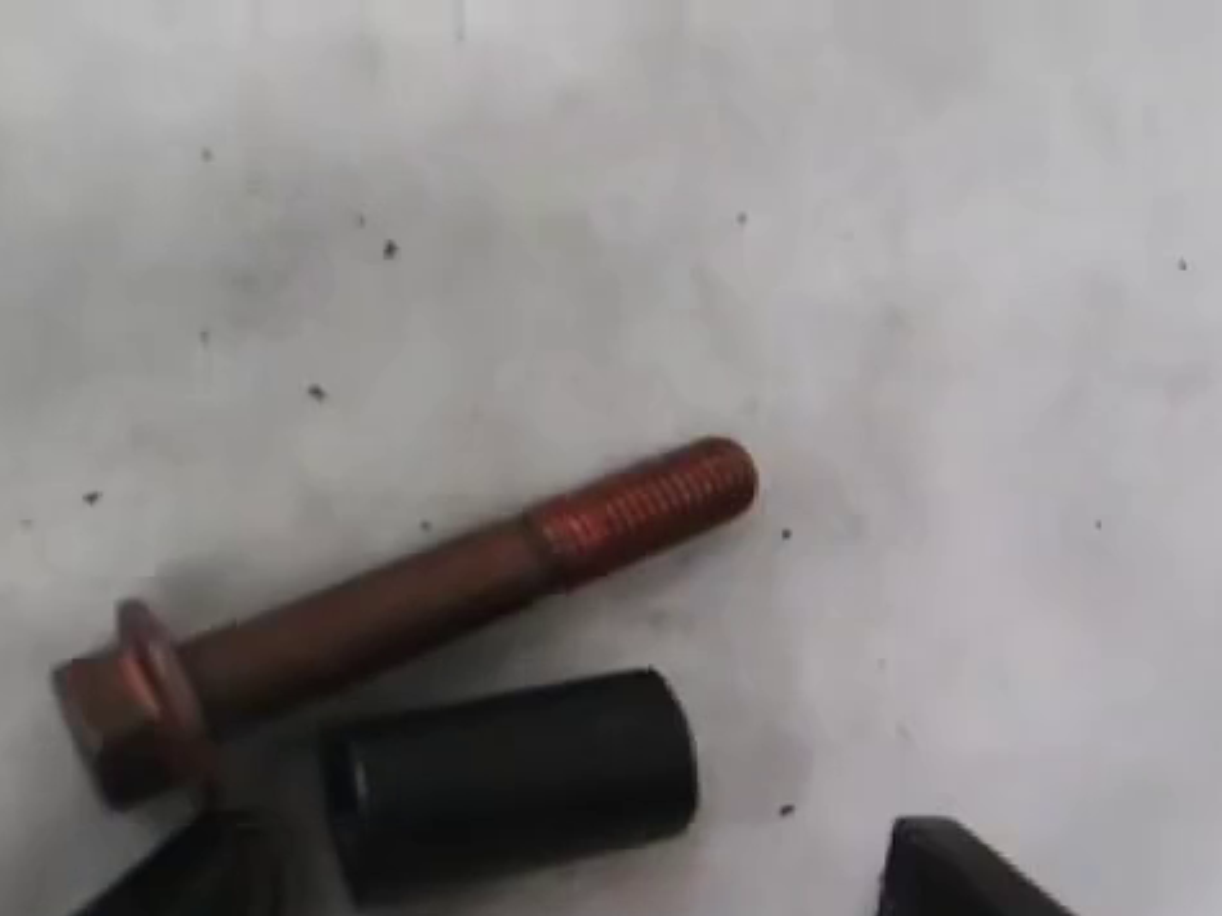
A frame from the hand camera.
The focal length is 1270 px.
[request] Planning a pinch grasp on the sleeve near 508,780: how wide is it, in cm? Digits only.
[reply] 1.7
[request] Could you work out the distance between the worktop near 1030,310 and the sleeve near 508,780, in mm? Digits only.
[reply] 97
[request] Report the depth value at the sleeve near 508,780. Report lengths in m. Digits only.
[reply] 0.121
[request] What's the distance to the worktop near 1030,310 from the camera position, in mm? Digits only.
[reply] 166
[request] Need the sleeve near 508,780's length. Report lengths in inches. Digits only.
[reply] 1.4
